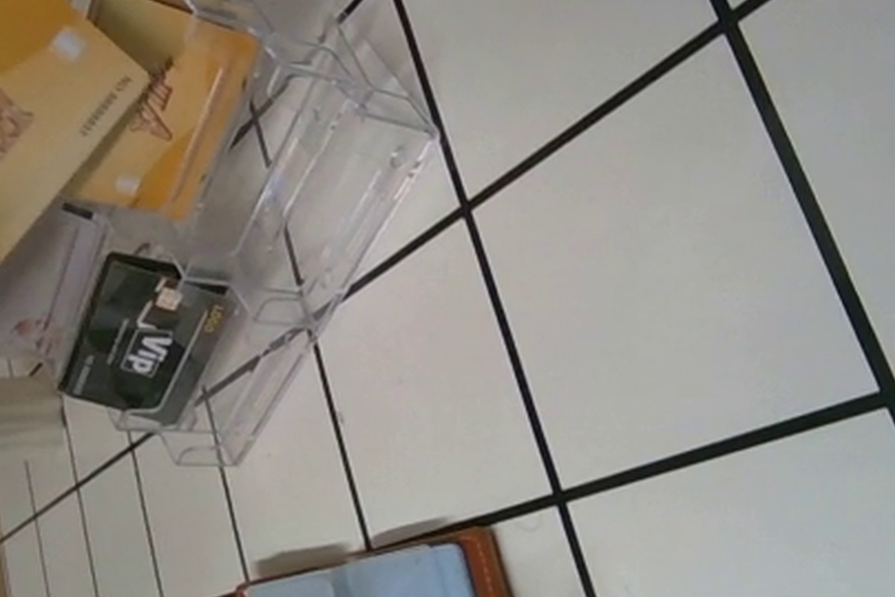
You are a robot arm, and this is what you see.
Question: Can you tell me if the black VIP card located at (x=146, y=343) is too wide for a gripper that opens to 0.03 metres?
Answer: Yes

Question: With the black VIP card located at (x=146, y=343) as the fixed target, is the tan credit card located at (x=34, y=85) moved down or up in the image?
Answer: Down

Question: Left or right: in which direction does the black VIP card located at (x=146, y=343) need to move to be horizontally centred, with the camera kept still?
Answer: Right

